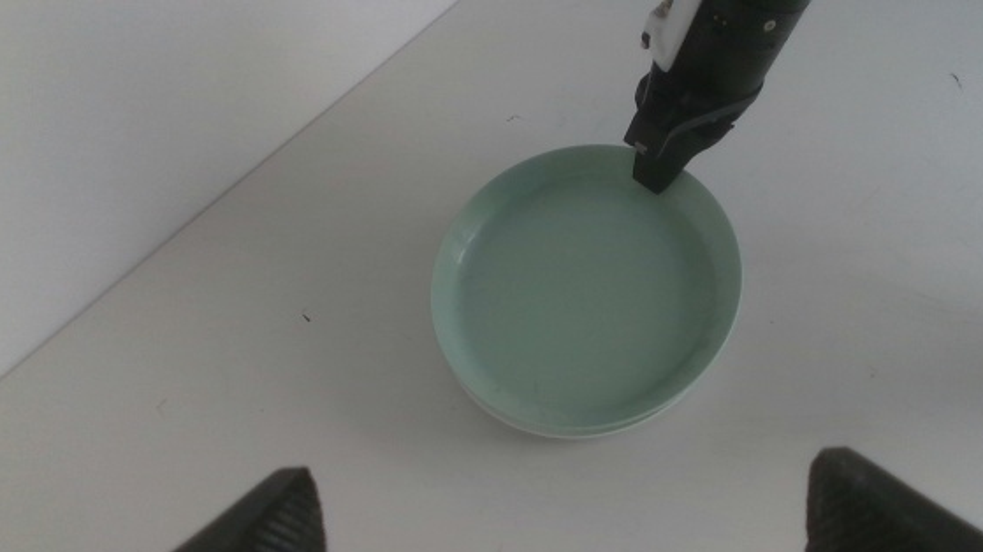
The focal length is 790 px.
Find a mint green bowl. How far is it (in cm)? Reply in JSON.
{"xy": [586, 280], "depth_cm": 54.6}
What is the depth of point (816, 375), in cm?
49.9
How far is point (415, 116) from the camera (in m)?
0.68
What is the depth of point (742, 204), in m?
0.57
